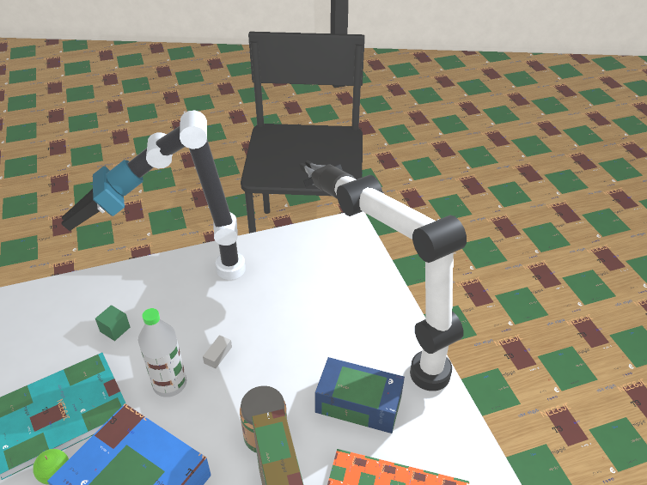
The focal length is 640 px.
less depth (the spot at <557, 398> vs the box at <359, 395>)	The box at <359, 395>.
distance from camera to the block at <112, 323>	1.38 m.
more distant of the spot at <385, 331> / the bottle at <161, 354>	The spot at <385, 331>.
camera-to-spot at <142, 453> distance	1.14 m.
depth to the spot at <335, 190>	1.33 m.
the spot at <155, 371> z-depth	1.24 m.
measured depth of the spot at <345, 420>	1.26 m.
